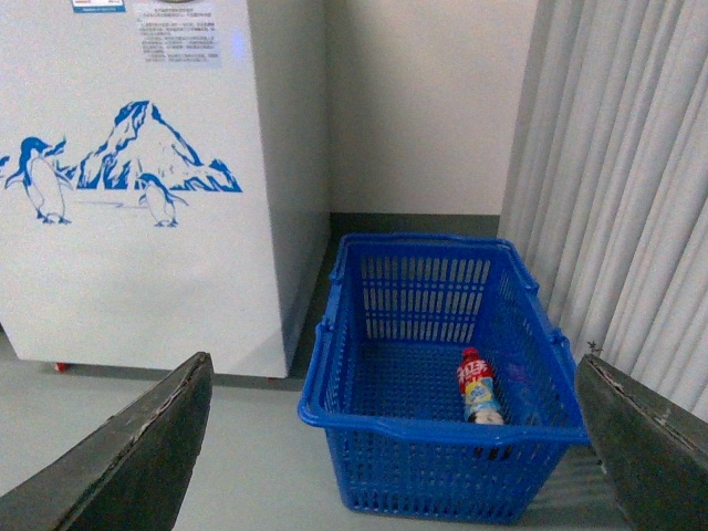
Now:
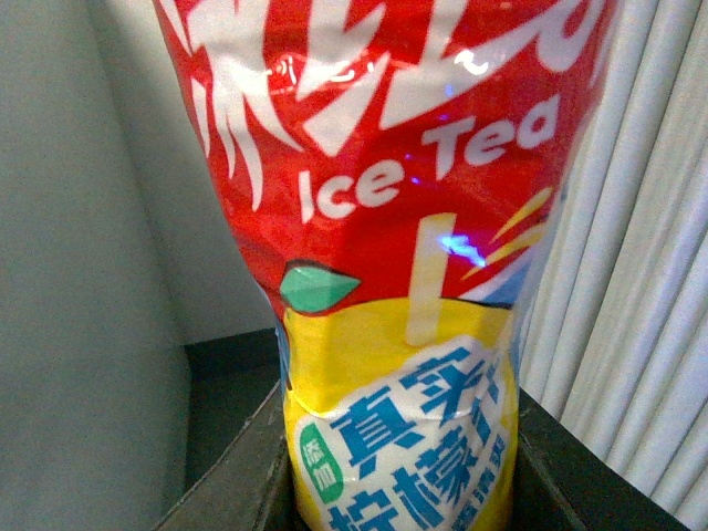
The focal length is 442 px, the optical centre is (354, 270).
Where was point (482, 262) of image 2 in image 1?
out of view
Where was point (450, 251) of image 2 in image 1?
out of view
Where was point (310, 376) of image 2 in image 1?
moved
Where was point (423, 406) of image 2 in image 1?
out of view
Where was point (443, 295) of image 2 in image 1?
out of view
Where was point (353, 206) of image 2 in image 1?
out of view
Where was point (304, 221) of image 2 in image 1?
out of view
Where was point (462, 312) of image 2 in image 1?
out of view
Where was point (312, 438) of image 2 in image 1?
moved
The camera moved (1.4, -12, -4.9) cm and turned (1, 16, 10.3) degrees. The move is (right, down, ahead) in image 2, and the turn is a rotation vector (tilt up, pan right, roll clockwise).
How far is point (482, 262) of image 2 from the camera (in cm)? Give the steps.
Match in image 1: out of view, so can't triangulate
Estimated depth ~ 6.2 cm
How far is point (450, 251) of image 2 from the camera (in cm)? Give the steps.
Match in image 1: out of view, so can't triangulate
Estimated depth ~ 6.1 cm
